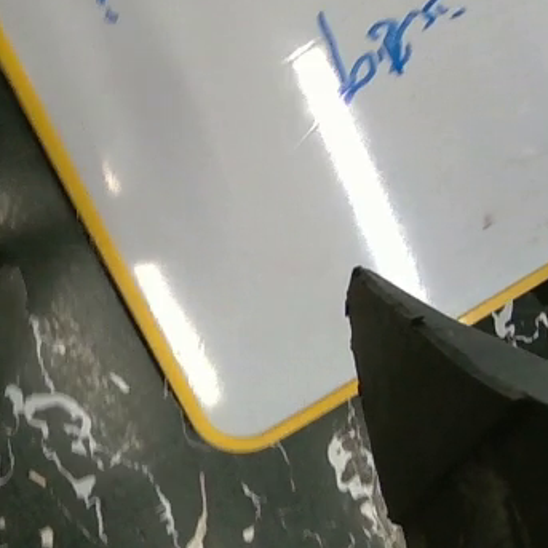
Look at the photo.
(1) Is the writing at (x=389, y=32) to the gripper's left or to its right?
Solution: right
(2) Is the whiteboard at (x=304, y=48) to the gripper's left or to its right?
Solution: right
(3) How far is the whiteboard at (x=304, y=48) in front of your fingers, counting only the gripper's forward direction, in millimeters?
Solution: 112 mm
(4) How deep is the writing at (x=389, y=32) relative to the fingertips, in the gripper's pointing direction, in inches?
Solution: 4.8 in
